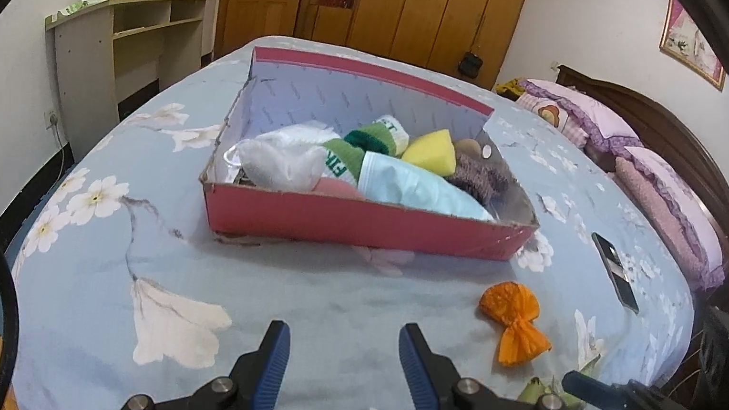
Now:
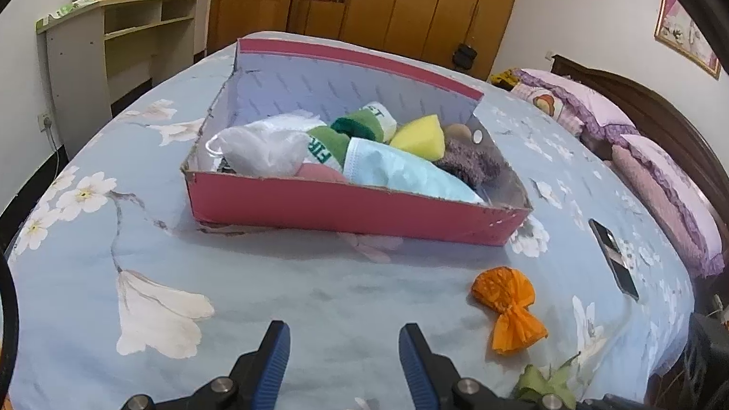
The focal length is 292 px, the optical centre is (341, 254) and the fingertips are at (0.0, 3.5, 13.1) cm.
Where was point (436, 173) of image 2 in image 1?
[447, 189]
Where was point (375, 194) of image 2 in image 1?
[390, 211]
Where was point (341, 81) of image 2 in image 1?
[355, 93]
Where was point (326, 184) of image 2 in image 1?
[343, 200]
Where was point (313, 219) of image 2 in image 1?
[328, 233]
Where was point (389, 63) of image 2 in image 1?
[402, 77]
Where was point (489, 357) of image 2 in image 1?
[495, 369]
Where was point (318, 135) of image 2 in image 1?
[334, 148]
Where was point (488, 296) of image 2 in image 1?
[496, 310]
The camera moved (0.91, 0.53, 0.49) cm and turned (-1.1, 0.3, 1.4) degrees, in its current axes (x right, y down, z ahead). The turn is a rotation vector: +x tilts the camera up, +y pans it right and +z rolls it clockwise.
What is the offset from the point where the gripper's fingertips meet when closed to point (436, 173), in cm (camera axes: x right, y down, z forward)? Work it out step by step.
Match in image 1: (447, 189)
Lens distortion: small
Corrected for the turn = (447, 189) rotated by (1.1, -0.3, -1.4) degrees = (444, 181)
Shift in x = 444 - 436 = 8 px, too small to triangulate
Depth by eye: about 23.3 cm
Right of the camera: about 8.0 cm
Down from the camera: about -6.9 cm
Offset = (right, down, depth) - fingertips = (8.0, -6.9, 23.3) - (0.0, 3.5, 13.1) = (8.0, -10.4, 10.2) cm
Between the fingers? no
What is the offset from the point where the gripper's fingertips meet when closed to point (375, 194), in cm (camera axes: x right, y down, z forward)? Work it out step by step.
Match in image 1: (390, 211)
Lens distortion: too large to triangulate
Depth by eye: about 18.2 cm
Right of the camera = (x - centre x) * depth / focal length = (375 - 341) * 18.2 / 292 = 2.1 cm
Down from the camera = (y - centre y) * depth / focal length = (194 - 254) * 18.2 / 292 = -3.7 cm
Offset = (right, down, depth) - fingertips = (2.1, -3.7, 18.2) - (0.0, 3.5, 13.1) = (2.1, -7.2, 5.1) cm
Between the fingers? no
